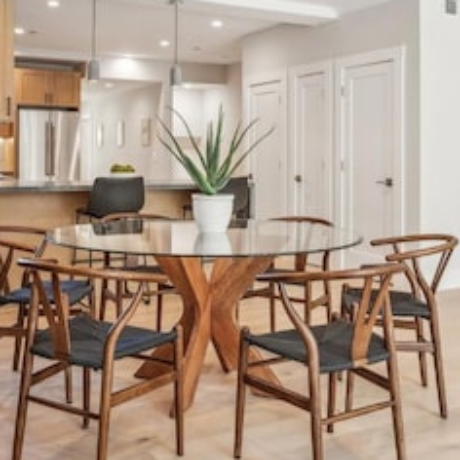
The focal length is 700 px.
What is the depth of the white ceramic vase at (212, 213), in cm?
327.1
